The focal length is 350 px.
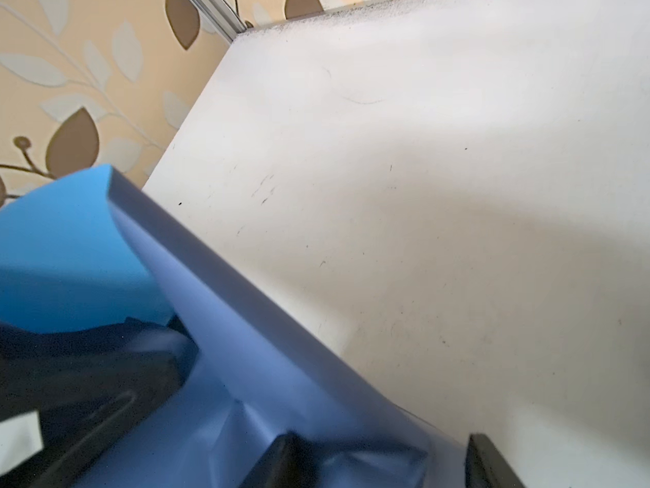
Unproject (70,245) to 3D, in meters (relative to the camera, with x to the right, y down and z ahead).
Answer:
(-0.079, 0.001, 0.125)

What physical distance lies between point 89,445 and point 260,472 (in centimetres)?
8.4

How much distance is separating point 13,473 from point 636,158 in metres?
0.317

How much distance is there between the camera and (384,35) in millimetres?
399

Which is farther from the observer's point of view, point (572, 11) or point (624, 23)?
point (572, 11)

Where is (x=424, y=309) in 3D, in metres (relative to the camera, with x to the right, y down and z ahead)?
(0.070, 0.042, 0.230)

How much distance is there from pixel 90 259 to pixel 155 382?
4.4 centimetres

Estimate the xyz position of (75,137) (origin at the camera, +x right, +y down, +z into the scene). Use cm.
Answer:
(-38.1, -15.5, 62.0)

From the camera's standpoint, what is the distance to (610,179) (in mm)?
188

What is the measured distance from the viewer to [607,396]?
5.87 inches

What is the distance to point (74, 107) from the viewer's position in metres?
0.612

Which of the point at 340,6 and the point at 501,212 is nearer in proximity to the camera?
the point at 501,212

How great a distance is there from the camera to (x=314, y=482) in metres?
0.083

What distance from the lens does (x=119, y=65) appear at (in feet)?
2.087

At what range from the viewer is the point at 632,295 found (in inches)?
6.23

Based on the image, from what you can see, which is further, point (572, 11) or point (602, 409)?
point (572, 11)

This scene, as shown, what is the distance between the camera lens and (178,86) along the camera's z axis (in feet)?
2.288

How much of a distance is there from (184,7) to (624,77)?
2.322 ft

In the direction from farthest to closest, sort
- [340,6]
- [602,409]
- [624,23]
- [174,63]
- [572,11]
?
[174,63] → [340,6] → [572,11] → [624,23] → [602,409]

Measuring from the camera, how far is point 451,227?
0.797 feet

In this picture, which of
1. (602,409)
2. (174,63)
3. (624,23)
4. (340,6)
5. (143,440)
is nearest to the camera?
(143,440)

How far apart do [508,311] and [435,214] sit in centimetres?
8.9

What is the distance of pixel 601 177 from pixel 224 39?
2.398ft
